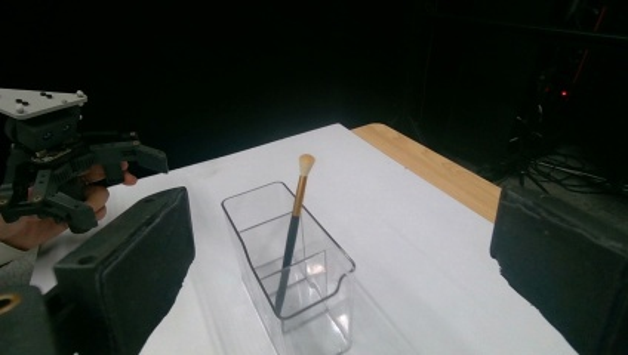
The spot at column 562, row 133 or the spot at column 65, row 136, farther from camera? Reply in plain English.

The spot at column 562, row 133 lies farther out.

Please tell me whether the spot at column 599, row 176 or the spot at column 326, row 249 is farther from the camera. Reply in plain English.

Farther: the spot at column 599, row 176

Depth estimate for the spot at column 34, row 101, please. Report lengths in cm. Reply in plain English.

It's roughly 29.6 centimetres from the lens.

